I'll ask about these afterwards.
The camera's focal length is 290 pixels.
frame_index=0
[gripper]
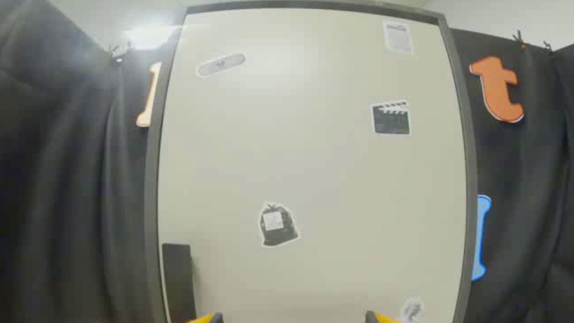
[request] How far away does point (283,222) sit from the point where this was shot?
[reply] 230 mm or so.
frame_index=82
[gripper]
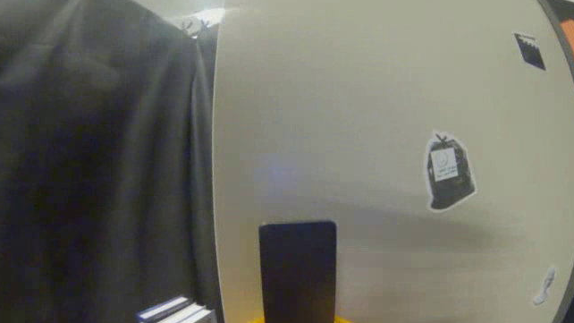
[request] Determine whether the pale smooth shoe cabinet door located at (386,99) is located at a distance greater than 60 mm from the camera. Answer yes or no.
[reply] yes
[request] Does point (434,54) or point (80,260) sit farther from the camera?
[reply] The more distant is point (80,260).
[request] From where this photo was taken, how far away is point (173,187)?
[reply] That's 855 mm.
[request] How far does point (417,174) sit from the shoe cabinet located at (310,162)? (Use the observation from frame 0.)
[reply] Estimated: 95 mm.
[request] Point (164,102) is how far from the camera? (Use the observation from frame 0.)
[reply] It's roughly 250 mm from the lens.
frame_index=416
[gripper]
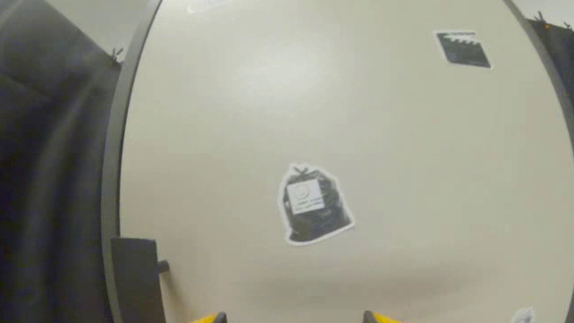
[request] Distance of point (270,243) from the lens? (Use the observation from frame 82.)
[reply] About 108 mm.
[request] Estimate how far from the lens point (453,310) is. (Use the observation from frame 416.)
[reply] I'd say 147 mm.
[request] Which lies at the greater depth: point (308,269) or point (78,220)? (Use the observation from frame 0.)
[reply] The farther one is point (78,220).
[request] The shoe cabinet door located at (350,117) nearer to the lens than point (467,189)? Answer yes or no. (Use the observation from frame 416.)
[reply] no
